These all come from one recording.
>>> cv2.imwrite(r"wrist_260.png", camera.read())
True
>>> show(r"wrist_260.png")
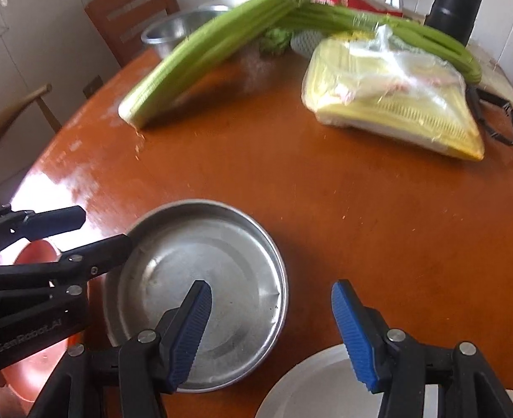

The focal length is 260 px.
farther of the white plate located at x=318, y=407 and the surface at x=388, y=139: surface at x=388, y=139
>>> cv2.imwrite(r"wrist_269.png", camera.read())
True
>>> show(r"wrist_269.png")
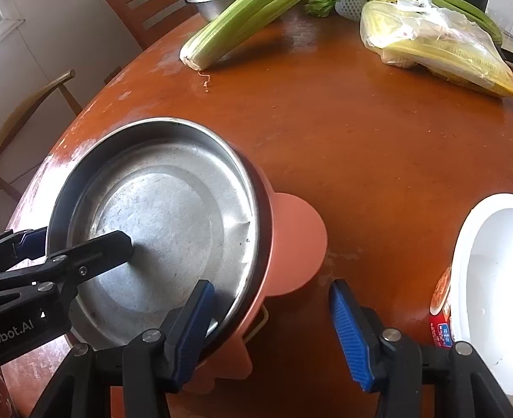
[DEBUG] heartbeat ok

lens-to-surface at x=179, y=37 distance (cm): 36.3
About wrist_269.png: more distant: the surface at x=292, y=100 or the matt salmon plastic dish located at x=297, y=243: surface at x=292, y=100
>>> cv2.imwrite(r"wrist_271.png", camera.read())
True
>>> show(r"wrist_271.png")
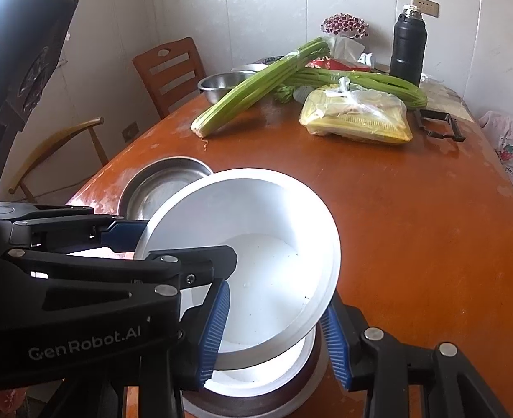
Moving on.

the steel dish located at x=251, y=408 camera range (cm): 14.3
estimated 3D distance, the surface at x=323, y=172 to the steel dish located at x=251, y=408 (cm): 33.7
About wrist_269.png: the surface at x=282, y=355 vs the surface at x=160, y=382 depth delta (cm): 6.2
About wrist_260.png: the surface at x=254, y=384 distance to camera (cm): 14.6
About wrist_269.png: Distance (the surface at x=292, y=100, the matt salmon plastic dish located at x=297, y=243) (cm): 15.8
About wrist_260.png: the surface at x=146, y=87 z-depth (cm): 24.6
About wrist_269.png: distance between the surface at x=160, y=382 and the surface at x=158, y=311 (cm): 6.8
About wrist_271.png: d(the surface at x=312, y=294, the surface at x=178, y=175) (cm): 30.1
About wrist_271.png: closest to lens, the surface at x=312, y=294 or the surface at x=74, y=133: surface at x=312, y=294
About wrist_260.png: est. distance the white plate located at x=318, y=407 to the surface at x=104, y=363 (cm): 10.4
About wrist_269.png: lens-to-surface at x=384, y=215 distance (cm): 15.1
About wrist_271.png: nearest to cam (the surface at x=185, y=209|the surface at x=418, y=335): surface at x=185, y=209
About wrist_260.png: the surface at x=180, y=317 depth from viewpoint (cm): 8.8
